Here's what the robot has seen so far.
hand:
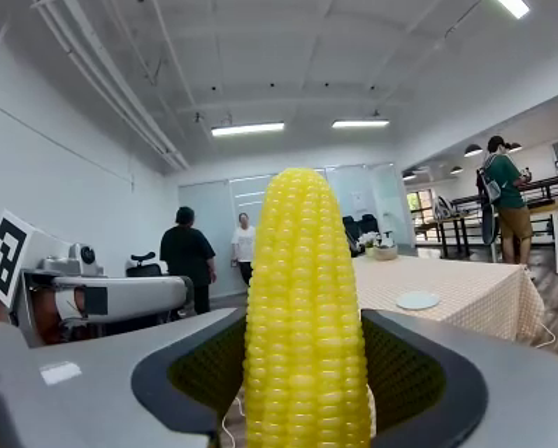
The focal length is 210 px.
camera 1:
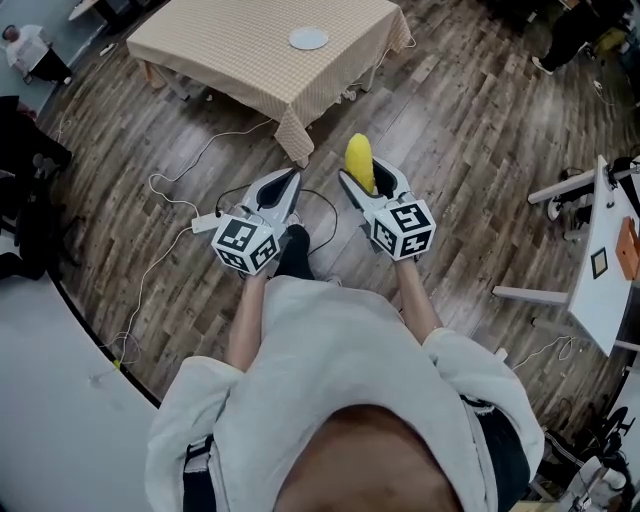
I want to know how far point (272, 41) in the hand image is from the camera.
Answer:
2.4 metres
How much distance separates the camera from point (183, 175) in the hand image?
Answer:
4.2 metres
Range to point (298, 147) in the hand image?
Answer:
4.5 metres
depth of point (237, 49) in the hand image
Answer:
2.4 metres
